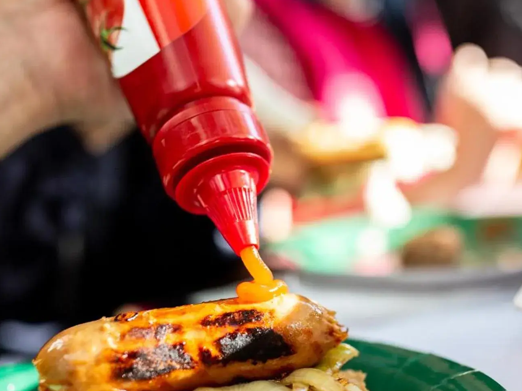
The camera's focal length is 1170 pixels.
### Between point column 188, row 381 and the red bottle cap located at column 217, row 166, how far is it in meters? Leave out the unit.
0.081

### Where along the depth axis is the grilled sausage located at column 183, row 349, counting from the camera in meters? Leave out the unit.
0.403

### Guess how far the red bottle cap is from the lens. In meters, please. Leave out the unit.
0.430

### At what distance from the camera does point column 161, row 50 appear in meters? Leave out the unit.
0.447

### Give me the range from the camera to point column 209, row 92. In meters, please. Leave out the unit.
0.442

### Camera distance of point column 228, row 184 in meters? Leave out the unit.
0.431

